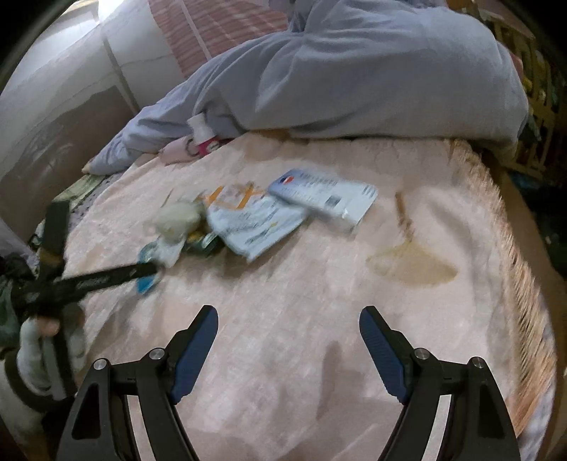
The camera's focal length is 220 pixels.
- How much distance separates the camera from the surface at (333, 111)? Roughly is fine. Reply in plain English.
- The estimated depth of the surface at (333, 111) from the camera is 21 centimeters.
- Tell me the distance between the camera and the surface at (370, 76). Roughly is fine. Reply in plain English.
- The surface at (370, 76) lies at roughly 15 centimeters from the camera.
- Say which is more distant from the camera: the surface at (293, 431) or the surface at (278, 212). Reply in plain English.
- From the camera's viewpoint, the farther of the surface at (293, 431) and the surface at (278, 212) is the surface at (278, 212).
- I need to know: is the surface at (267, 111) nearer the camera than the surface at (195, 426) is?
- no
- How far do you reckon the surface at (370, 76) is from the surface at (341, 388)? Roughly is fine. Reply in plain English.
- The distance of the surface at (370, 76) from the surface at (341, 388) is about 26 centimeters.
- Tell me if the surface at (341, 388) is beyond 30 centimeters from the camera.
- no
